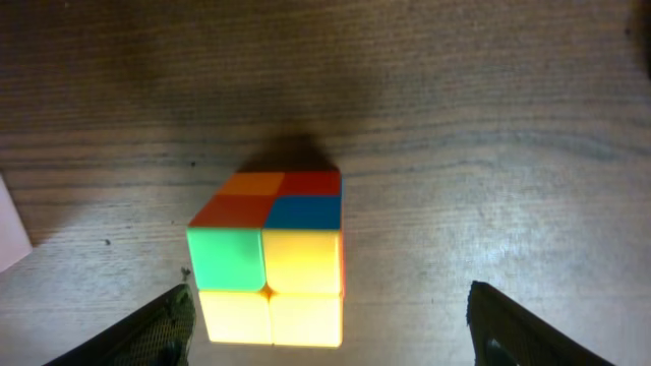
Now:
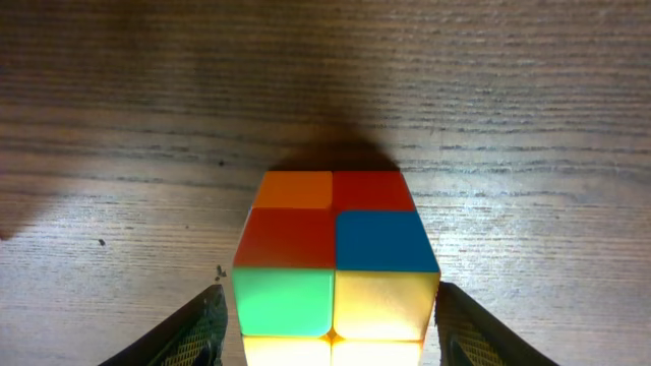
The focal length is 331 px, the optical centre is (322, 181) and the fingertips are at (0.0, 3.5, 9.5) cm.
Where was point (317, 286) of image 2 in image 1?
[249, 243]
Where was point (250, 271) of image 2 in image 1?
[199, 230]
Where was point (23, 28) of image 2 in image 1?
[47, 75]
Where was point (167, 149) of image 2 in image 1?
[151, 157]
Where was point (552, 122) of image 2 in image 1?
[451, 100]
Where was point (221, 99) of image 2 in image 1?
[187, 111]
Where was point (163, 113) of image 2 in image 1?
[145, 127]
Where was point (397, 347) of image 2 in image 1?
[321, 300]
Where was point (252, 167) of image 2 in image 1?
[217, 164]
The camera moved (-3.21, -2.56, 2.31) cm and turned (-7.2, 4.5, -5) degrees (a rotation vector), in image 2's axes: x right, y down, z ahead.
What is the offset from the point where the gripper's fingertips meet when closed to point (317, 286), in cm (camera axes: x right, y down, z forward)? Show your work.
Match in image 1: (249, 243)
Lens distortion: small
Without the rotation = (249, 243) rotated by (7.2, -4.5, 5) degrees = (219, 194)
Parallax in x = 219 - 317 = -98 px
Pixels from centre = 219 - 322 = -103 px
Depth = (focal length × move right - pixels from centre × move ahead) / parallax = (331 × (-3.21) - (-103) × 2.31) / (-98) = (-1062.51 - (-237.93)) / (-98) = -824.58 / (-98) = 8.4 cm
Right of the camera = (x - centre x) × depth / focal length = (317 - 322) × 8.4 / 331 = -0.1 cm
Down from the camera = (y - centre y) × depth / focal length = (286 - 181) × 8.4 / 331 = 2.7 cm
Offset = (right, down, depth) - fingertips = (-0.1, 2.7, 8.4) - (0.0, 3.5, 9.5) = (-0.1, -0.8, -1.1) cm
If I closed now, would that point be between the fingertips? maybe
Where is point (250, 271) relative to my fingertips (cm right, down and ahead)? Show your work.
Match in image 1: (199, 230)
Lens distortion: small
Without the rotation = (199, 230) rotated by (7.2, -4.5, 5) degrees = (168, 177)
Parallax in y = 177 - 271 = -94 px
Pixels from centre = 177 - 181 = -4 px
Depth = (focal length × move down - pixels from centre × move ahead) / parallax = (331 × (-2.56) - (-4) × 2.31) / (-94) = (-847.36 - (-9.24)) / (-94) = -838.12 / (-94) = 8.9 cm
Right of the camera = (x - centre x) × depth / focal length = (250 - 322) × 8.9 / 331 = -1.9 cm
Down from the camera = (y - centre y) × depth / focal length = (271 - 181) × 8.9 / 331 = 2.4 cm
Offset = (right, down, depth) - fingertips = (-1.9, 2.4, 8.9) - (0.0, 3.5, 9.5) = (-1.9, -1.1, -0.6) cm
If I closed now, would that point be between the fingertips? maybe
